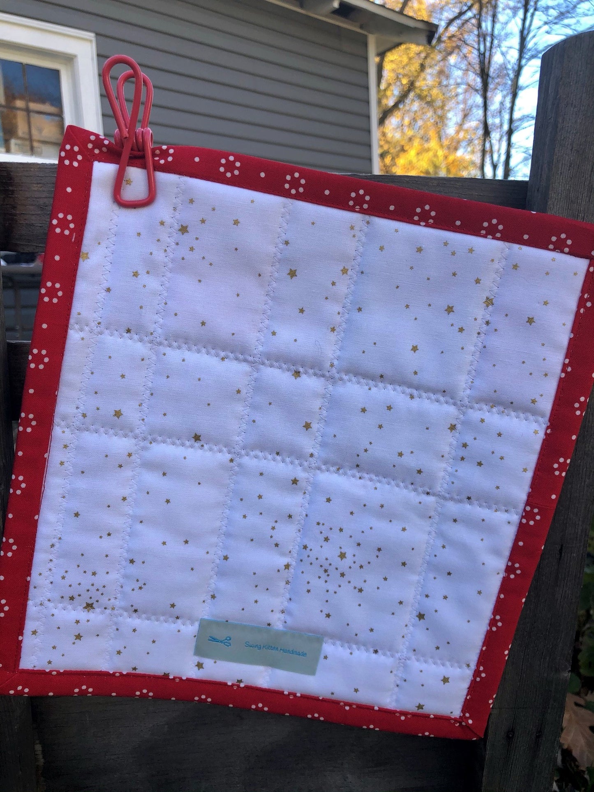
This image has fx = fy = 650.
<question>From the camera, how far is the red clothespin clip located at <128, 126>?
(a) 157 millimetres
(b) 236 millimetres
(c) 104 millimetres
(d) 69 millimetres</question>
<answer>b</answer>
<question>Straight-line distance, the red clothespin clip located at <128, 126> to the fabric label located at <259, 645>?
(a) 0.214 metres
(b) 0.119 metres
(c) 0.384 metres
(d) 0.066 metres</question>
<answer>a</answer>
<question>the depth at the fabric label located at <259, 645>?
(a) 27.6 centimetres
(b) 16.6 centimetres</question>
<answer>a</answer>
